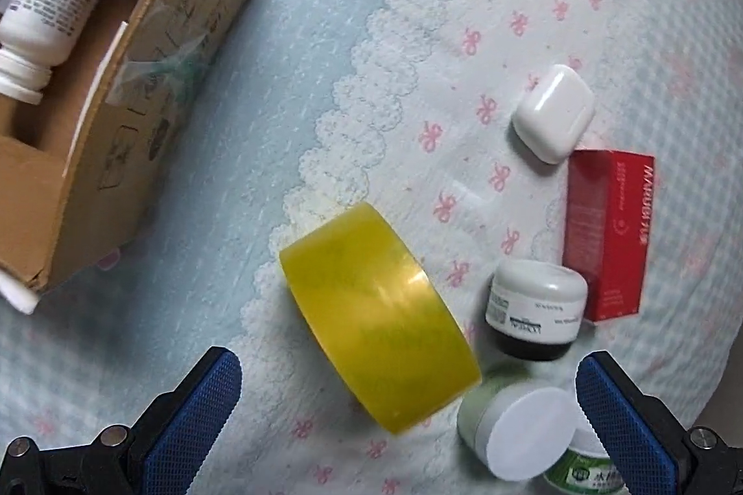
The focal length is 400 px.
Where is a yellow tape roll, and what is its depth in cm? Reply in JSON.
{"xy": [372, 308], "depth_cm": 12.6}
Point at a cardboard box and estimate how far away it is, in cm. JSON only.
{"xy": [610, 186], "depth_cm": 20.4}
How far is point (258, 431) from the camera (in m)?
0.199
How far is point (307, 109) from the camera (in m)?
0.187
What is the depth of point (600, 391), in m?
0.093
